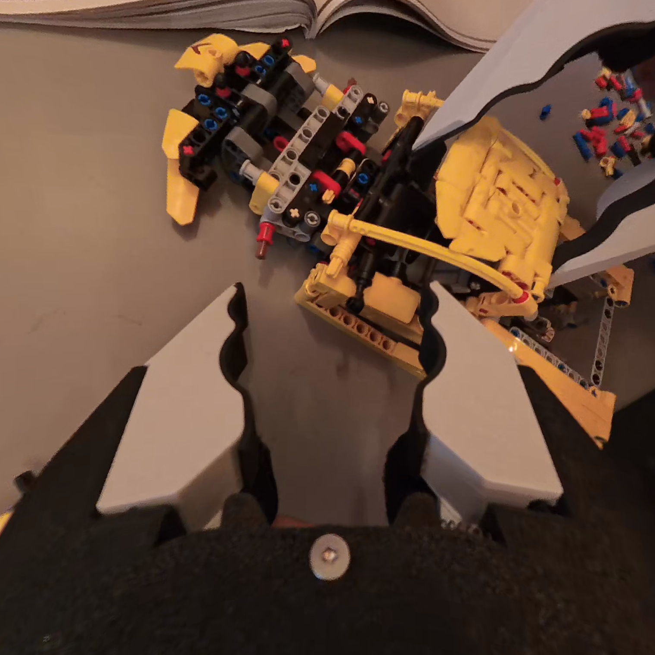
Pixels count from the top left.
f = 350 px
Q: How far does the camera sit from pixel [624, 587]?
(A) 98 mm (B) 50 mm
A: B
Q: Compare the depth of pixel [627, 470] and the table seen at [59, 260]; which is closer to the camera?
(A) pixel [627, 470] (B) the table seen at [59, 260]
A: B
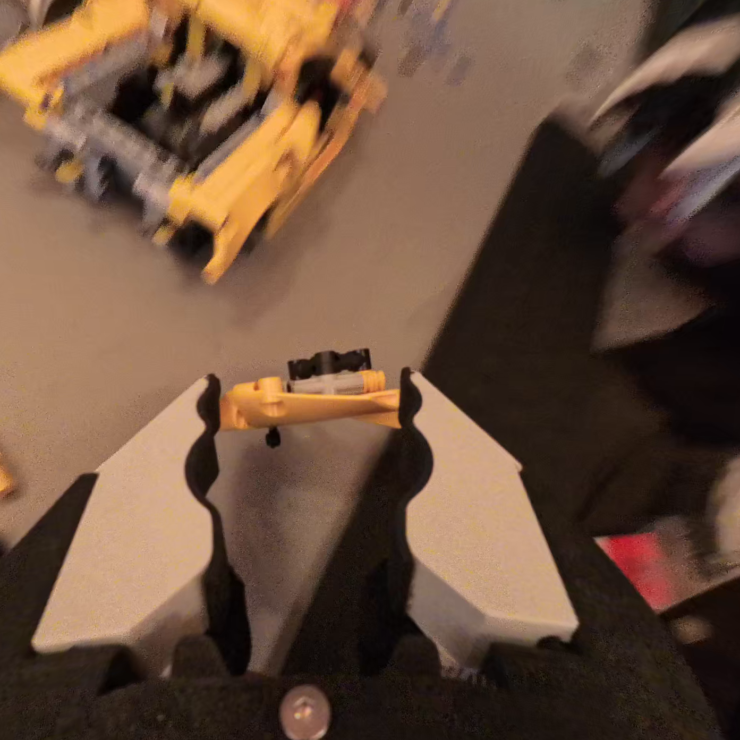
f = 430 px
Q: How far does the camera sit from the grey table seen at [54, 281]?
(A) 176 mm (B) 100 mm
A: A
Q: Compare the depth of pixel [507, 622] and the part-built yellow car seen at [186, 99]; which is closer to the camera?
(A) pixel [507, 622] (B) the part-built yellow car seen at [186, 99]
A: A
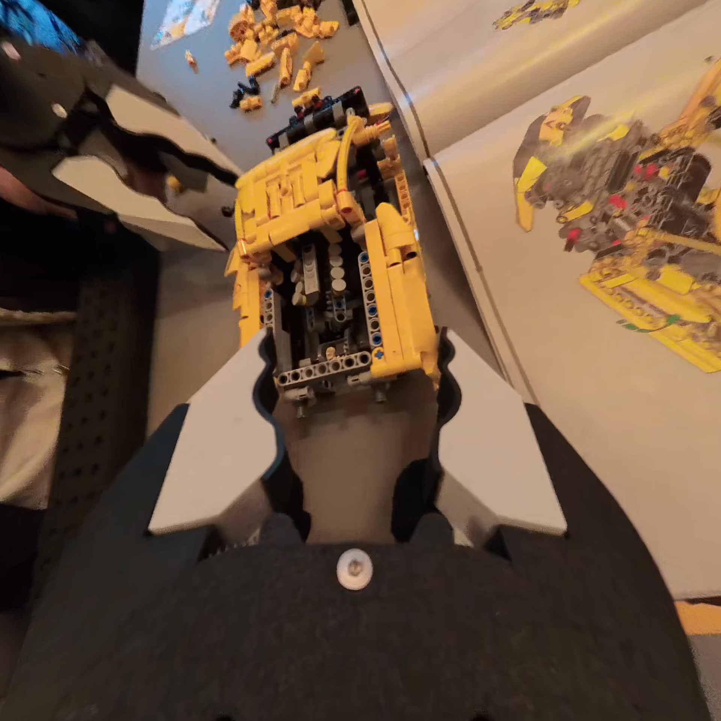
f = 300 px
Q: How far does the camera sit from the car seen at [296, 195]?
(A) 241 mm (B) 162 mm
A: B
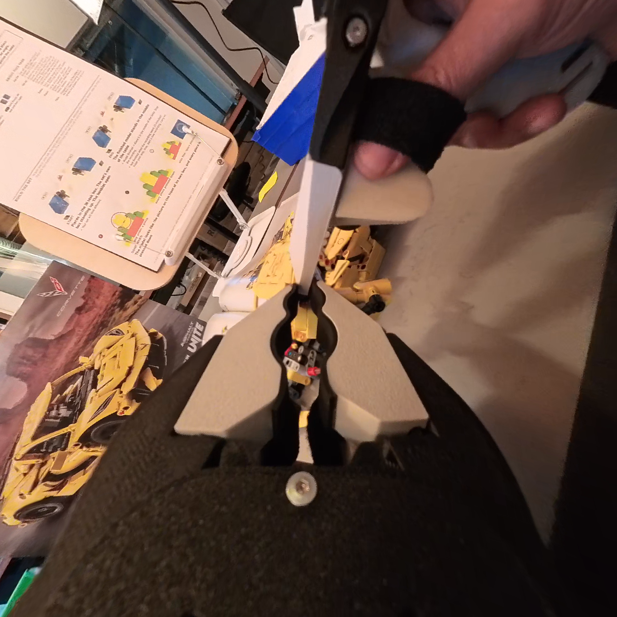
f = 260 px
Q: How far does the camera sit from the wooden stand seen at [140, 278]?
(A) 943 mm (B) 435 mm
A: B
